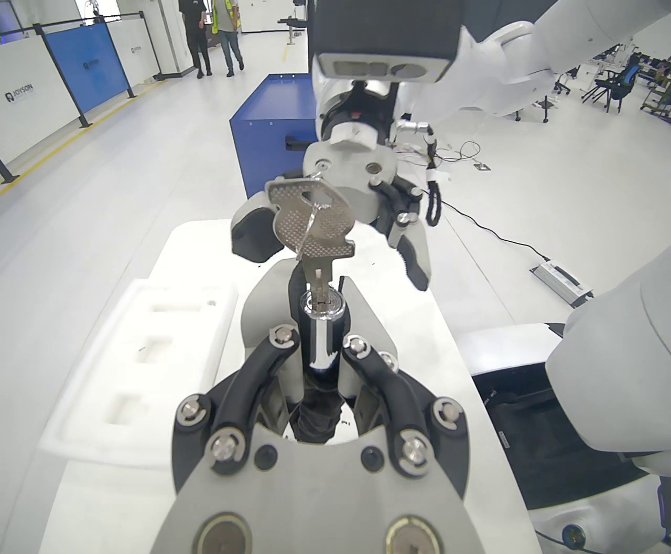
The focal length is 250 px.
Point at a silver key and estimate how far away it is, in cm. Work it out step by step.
Pixel: (313, 222)
Edges: (288, 247), (352, 212)
Apparent size = √((352 - 288)² + (247 - 212)²) = 73 px
Real size ≈ 2.6 cm
Depth = focal length × real size / apparent size = 250 × 2.6 / 73 = 8.9 cm
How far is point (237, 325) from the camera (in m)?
0.459
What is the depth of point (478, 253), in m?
1.489
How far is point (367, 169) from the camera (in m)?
0.192
